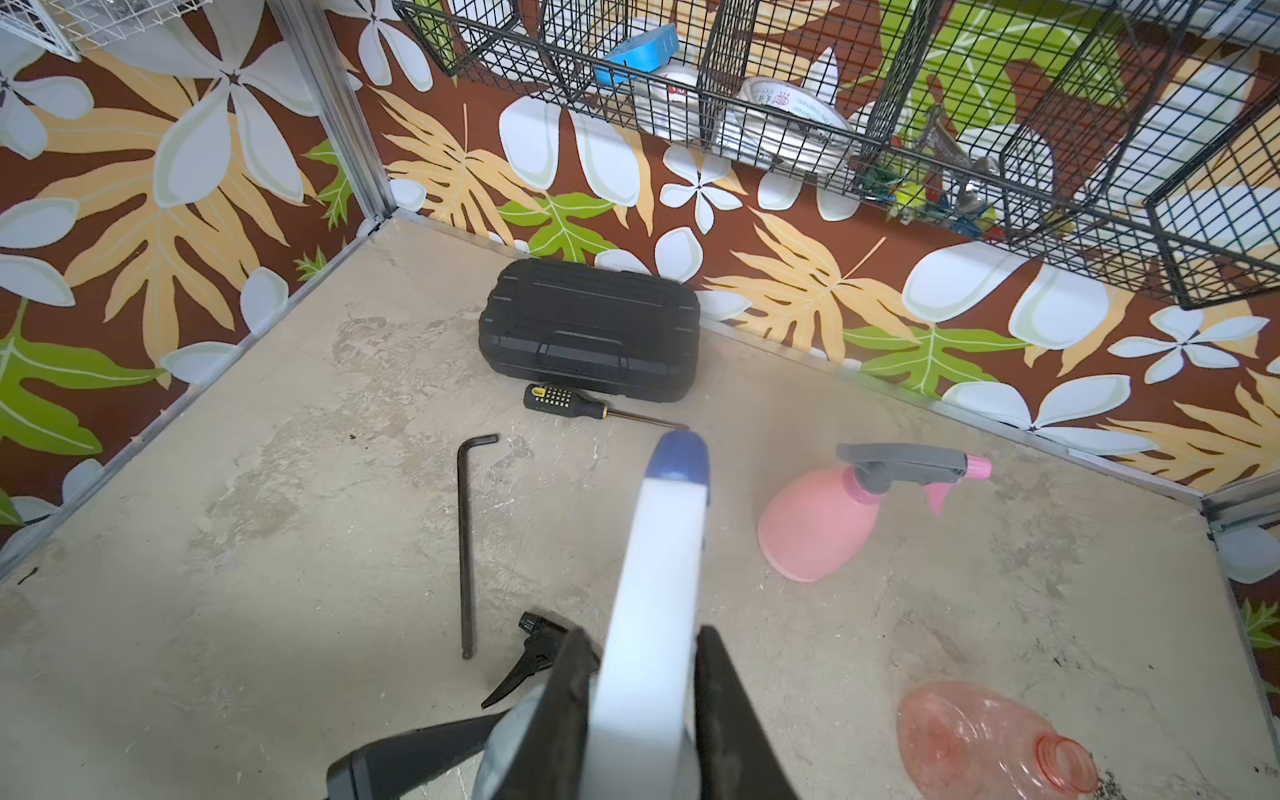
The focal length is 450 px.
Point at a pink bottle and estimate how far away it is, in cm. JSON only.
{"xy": [980, 745], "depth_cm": 32.8}
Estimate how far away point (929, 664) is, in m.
0.418
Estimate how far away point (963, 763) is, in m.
0.354
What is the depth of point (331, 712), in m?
0.363
